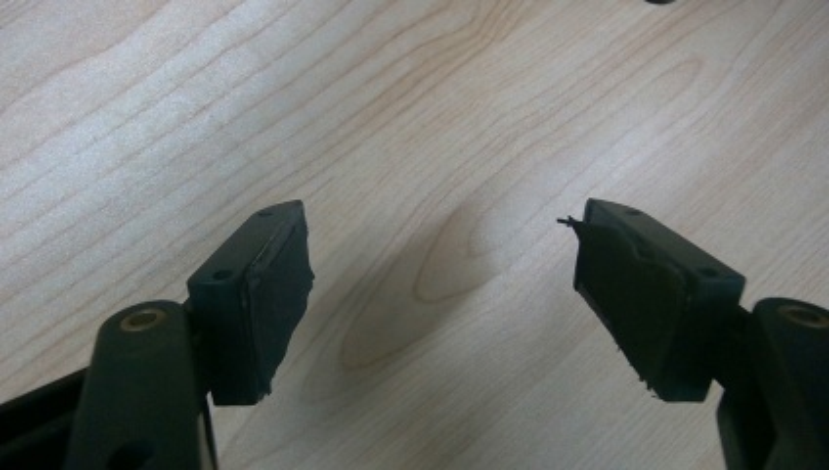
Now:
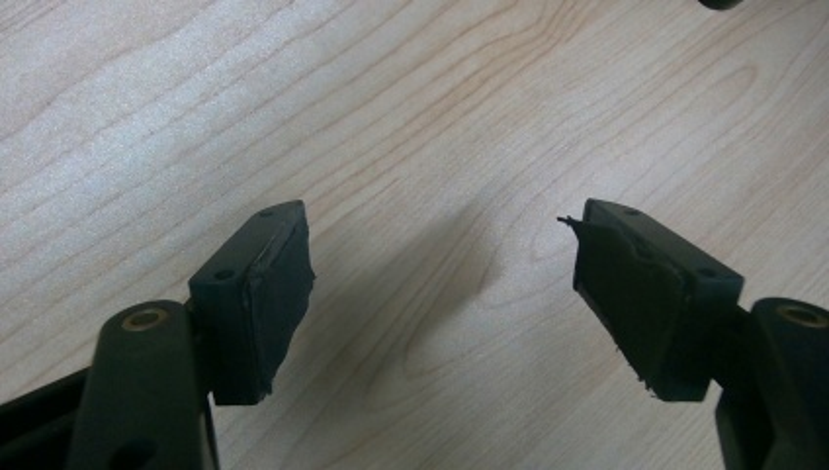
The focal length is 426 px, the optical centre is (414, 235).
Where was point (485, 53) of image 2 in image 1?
[419, 55]
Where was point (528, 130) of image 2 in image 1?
[464, 128]
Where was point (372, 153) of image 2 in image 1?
[307, 154]
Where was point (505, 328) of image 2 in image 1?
[443, 322]
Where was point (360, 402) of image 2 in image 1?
[299, 393]
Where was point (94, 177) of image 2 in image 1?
[43, 182]
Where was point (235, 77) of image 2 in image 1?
[174, 85]
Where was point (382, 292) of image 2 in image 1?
[319, 288]
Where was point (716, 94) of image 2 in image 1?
[660, 88]
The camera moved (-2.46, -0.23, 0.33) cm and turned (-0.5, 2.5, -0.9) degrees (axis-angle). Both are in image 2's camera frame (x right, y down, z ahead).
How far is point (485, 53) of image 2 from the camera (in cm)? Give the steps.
In image 1: (419, 55)
Lens distortion: small
Without the rotation = (419, 55) rotated by (0.5, -2.5, 0.9) degrees = (403, 51)
Disparity in x = 403 − 485 = -82 px
Pixels from centre = 403 − 414 = -11 px
Depth = (focal length × move right − pixels from centre × move ahead) ÷ disparity = (426 × (-2.46) − (-11) × 0.33) ÷ (-82) = (-1047.96 − (-3.63)) ÷ (-82) = -1044.33 ÷ (-82) = 12.7 cm
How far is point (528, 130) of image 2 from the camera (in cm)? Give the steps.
In image 1: (464, 128)
Lens distortion: small
Without the rotation = (464, 128) rotated by (0.5, -2.5, 0.9) degrees = (447, 125)
Disparity in x = 447 − 528 = -81 px
Pixels from centre = 447 − 414 = 33 px
Depth = (focal length × move right − pixels from centre × move ahead) ÷ disparity = (426 × (-2.46) − 33 × 0.33) ÷ (-81) = (-1047.96 − 10.89) ÷ (-81) = -1058.85 ÷ (-81) = 13.1 cm
